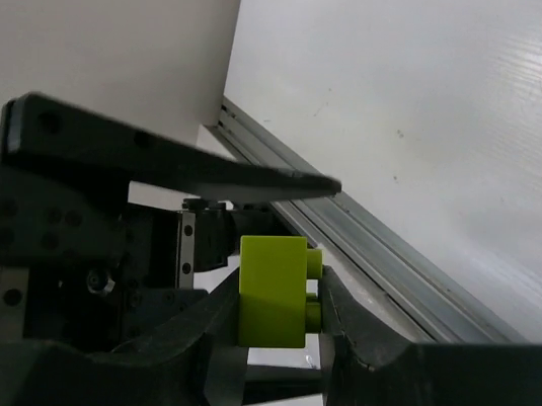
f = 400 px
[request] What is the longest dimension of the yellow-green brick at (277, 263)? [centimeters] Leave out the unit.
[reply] 3.1
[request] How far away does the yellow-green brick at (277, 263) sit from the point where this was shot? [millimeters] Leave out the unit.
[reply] 116
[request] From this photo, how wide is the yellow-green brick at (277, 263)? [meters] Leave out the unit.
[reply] 0.019
